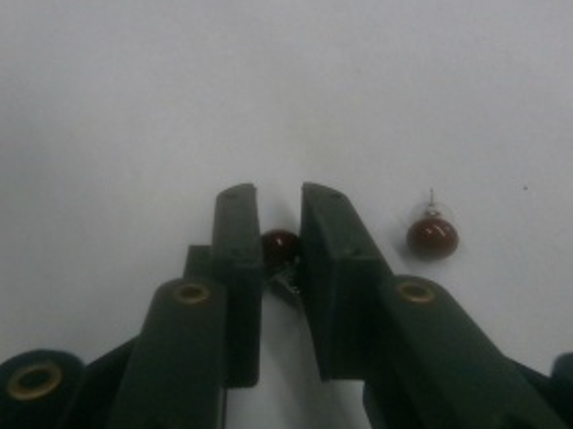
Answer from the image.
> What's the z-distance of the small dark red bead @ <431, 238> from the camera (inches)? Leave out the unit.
4
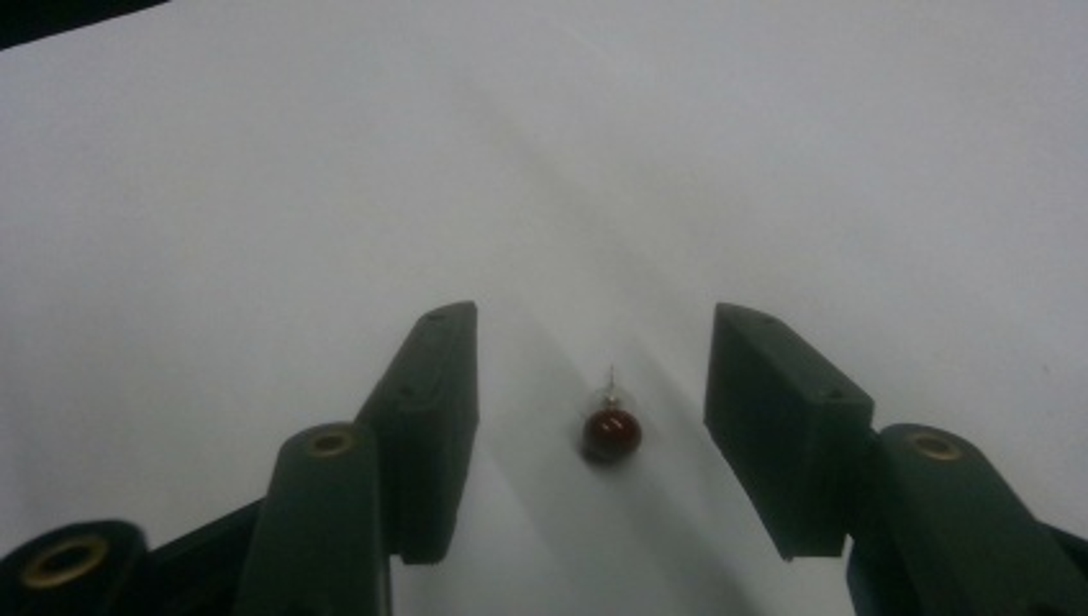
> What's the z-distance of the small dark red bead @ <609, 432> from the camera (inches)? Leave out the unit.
4
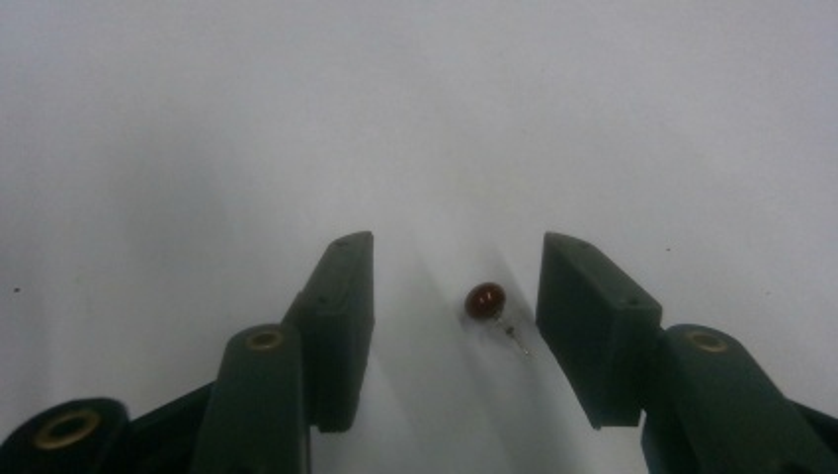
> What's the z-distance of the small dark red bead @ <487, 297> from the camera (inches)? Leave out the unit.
5
